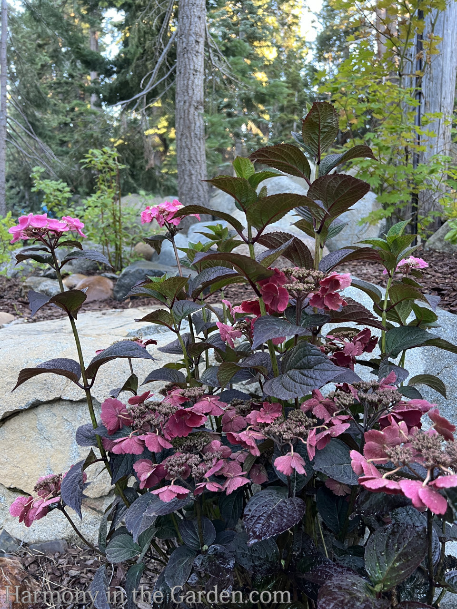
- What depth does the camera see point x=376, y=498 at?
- 73 cm
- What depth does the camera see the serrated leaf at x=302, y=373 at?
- 75 cm
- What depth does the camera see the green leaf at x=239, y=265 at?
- 74 cm
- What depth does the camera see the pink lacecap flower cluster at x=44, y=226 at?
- 83 cm
